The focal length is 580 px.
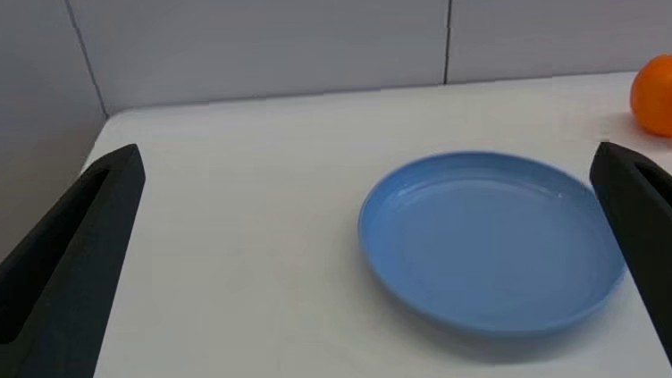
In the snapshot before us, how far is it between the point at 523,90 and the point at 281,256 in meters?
0.354

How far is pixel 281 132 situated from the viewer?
2.017 feet

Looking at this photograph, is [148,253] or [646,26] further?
[646,26]

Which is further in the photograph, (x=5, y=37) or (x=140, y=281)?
(x=5, y=37)

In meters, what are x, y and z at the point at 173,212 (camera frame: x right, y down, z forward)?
(-0.147, 0.021, 0.523)

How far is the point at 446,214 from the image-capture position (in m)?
0.486

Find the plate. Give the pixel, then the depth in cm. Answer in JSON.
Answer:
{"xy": [491, 241], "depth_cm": 46.1}

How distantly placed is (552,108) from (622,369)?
0.325 meters

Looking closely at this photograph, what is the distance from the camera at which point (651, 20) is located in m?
0.634

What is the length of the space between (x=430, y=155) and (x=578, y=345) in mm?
237

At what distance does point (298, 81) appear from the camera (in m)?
0.666

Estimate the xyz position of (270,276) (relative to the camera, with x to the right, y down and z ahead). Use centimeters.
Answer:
(-5.2, 6.9, 45.4)

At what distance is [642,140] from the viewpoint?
56.1cm

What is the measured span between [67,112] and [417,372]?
521mm

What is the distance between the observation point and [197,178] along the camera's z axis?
1.838 feet

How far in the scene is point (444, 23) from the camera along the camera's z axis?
630 mm

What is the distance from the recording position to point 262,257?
1.543 feet
